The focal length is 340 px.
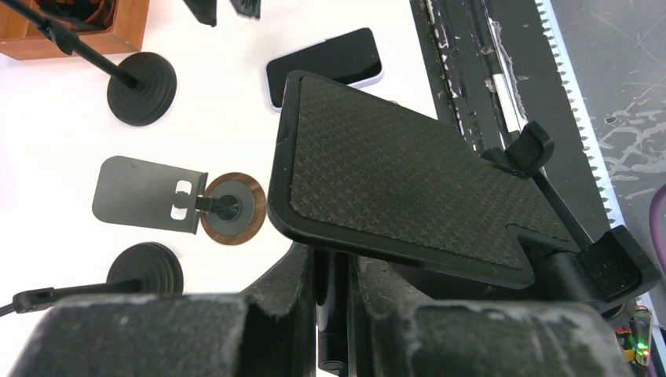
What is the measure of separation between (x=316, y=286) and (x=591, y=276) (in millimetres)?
79

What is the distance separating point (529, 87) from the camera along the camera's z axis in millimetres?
369

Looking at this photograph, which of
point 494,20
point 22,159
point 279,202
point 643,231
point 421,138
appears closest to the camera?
point 279,202

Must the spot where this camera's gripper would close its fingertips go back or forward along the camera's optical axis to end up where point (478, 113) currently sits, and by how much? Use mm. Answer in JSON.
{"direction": "forward", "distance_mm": 232}

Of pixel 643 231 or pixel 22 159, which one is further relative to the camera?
pixel 22 159

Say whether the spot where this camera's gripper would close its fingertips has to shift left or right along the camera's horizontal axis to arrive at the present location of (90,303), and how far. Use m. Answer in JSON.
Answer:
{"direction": "left", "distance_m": 0.024}

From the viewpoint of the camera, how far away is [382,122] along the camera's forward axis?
4.21 inches

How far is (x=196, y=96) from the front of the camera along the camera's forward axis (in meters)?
0.480

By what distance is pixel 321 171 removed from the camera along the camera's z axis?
0.262 ft

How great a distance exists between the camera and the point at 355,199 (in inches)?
3.07

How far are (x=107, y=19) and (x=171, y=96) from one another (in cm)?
14.3

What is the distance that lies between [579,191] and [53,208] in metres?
0.704

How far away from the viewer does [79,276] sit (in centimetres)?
48.2

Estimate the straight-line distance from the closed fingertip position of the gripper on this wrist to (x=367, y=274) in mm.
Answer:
60

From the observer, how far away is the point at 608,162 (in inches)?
13.39

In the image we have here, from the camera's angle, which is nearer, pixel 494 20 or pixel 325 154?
pixel 325 154

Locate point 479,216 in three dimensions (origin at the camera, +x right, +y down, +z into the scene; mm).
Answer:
(38, 7, 90)

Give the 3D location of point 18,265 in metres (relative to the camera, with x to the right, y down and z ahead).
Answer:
(-0.488, 0.116, 0.513)

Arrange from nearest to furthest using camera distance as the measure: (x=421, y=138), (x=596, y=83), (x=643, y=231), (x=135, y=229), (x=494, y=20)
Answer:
1. (x=421, y=138)
2. (x=643, y=231)
3. (x=596, y=83)
4. (x=494, y=20)
5. (x=135, y=229)

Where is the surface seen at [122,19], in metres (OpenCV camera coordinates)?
(-0.310, -0.245, 0.482)

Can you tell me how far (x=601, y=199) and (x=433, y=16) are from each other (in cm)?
27.7

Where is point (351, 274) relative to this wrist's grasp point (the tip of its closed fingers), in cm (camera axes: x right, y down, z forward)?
(0.6, 0.5, -5.3)

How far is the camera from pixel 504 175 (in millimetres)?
113

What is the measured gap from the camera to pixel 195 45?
49.4 cm

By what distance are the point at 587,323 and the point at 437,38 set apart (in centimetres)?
43.3

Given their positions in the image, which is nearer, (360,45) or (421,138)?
(421,138)

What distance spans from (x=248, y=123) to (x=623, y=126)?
0.425 m
